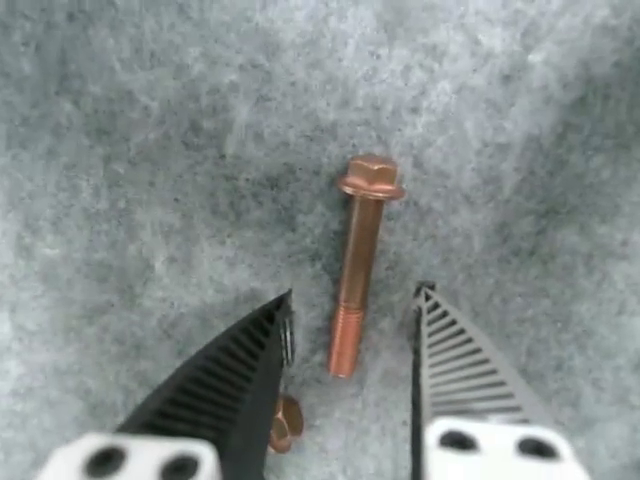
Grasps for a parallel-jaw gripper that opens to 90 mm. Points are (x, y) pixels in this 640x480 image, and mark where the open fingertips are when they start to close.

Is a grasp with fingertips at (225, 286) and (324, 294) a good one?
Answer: No

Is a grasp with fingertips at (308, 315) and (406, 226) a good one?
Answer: No

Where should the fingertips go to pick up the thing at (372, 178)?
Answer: [[304, 266], [408, 275]]

